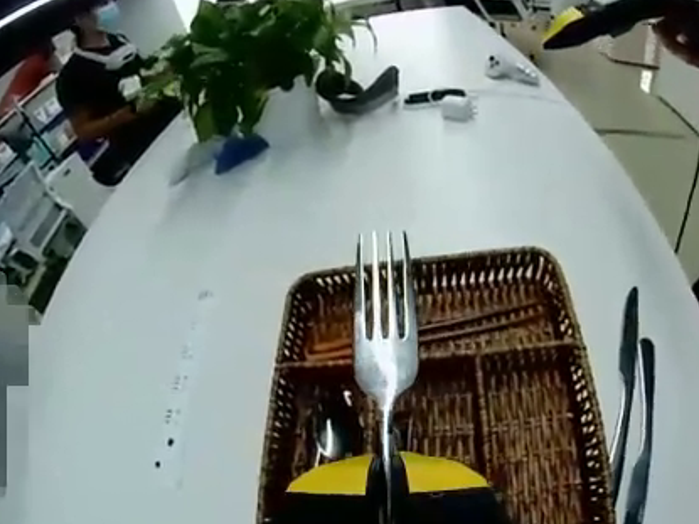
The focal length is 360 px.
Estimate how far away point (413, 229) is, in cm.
41.7
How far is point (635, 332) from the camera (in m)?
0.275
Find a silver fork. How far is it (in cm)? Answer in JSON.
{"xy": [384, 352], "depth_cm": 13.4}
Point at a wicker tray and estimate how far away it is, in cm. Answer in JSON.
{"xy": [501, 403], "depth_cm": 27.4}
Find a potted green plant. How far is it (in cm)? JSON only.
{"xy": [246, 59], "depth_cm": 42.7}
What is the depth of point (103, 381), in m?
0.407
